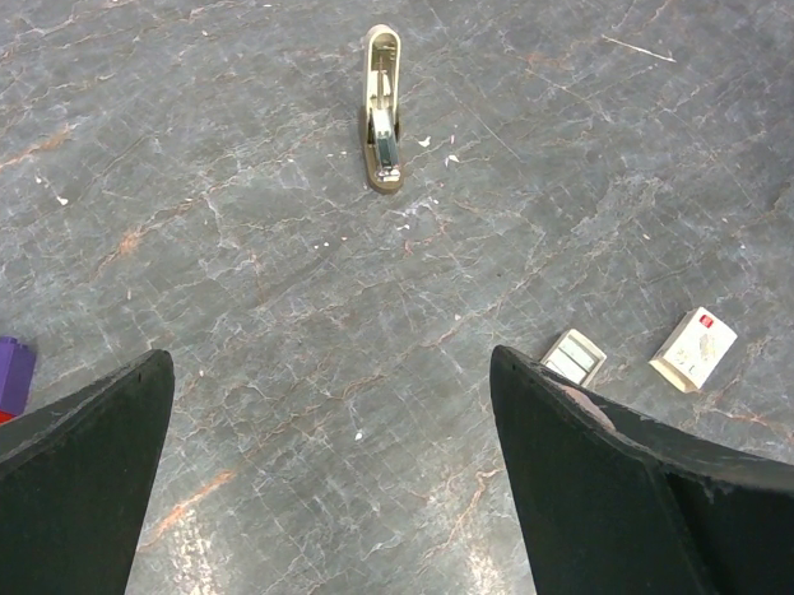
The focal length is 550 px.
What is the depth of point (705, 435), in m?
0.368
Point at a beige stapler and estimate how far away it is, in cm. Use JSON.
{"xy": [380, 111], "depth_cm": 39.9}
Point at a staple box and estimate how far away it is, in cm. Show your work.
Pixel: (693, 348)
Edges: (669, 382), (718, 319)
Span in pixels = sqrt((718 - 669)^2 + (382 - 319)^2) = 80 px
Actual span: about 5.7 cm
Distance = focal length * actual span / span in pixels = 550 * 5.7 / 80 = 39.2 cm
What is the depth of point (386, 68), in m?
0.385
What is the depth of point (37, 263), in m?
0.362
